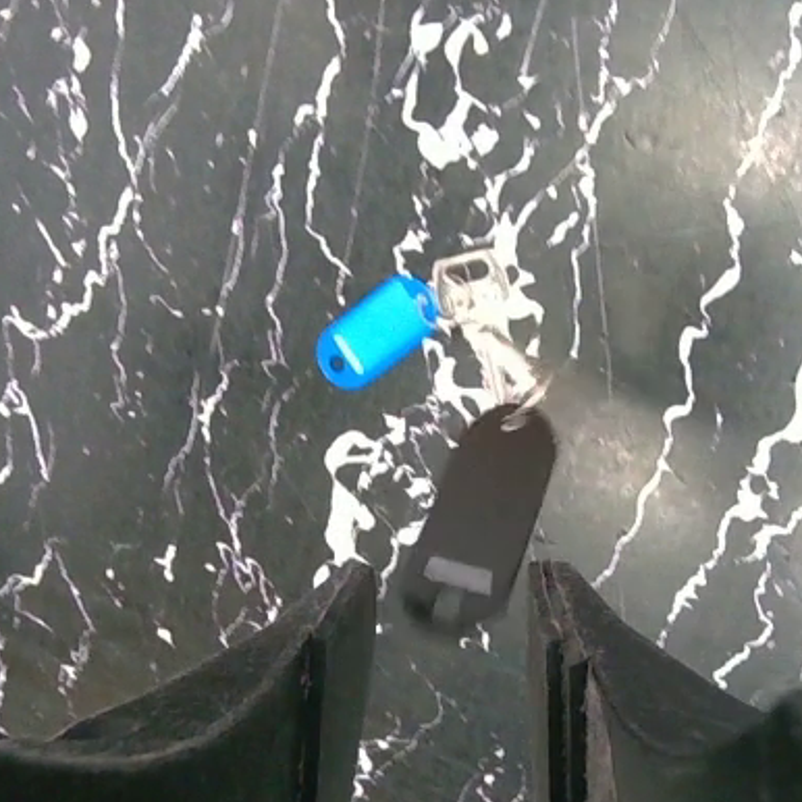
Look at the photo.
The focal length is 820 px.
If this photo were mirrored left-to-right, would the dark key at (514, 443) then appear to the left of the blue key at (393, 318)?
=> Yes
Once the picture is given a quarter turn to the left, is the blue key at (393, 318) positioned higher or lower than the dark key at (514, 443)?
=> Lower
